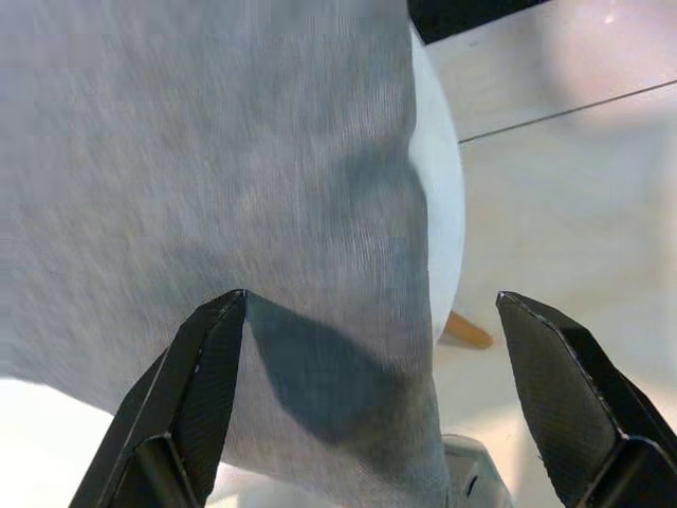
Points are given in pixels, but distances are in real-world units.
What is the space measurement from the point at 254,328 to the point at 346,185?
0.145 feet

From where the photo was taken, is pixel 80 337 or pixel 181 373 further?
pixel 80 337

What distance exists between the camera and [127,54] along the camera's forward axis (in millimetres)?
119

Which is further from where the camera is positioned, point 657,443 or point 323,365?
point 323,365

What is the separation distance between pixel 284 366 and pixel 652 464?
78 mm

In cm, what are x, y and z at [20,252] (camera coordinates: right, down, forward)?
(-9.3, 0.1, 12.3)

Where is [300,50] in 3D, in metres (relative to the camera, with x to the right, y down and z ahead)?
(-0.011, -0.056, 0.121)

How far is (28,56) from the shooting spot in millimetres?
127

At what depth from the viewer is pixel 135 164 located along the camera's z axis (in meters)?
0.12

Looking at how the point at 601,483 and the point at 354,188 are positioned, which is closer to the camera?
the point at 601,483

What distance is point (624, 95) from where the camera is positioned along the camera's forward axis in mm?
590

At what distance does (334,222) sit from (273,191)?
0.02 metres

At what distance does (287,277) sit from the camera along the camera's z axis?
112 mm

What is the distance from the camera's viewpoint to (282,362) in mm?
112

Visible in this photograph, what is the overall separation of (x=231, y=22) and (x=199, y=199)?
52 mm

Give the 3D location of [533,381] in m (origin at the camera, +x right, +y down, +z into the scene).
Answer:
(0.044, 0.030, 0.097)

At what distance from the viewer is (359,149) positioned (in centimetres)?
11.4

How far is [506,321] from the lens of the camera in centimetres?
11.5

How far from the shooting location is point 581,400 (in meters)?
0.08

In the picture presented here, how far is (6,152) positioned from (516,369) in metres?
0.16
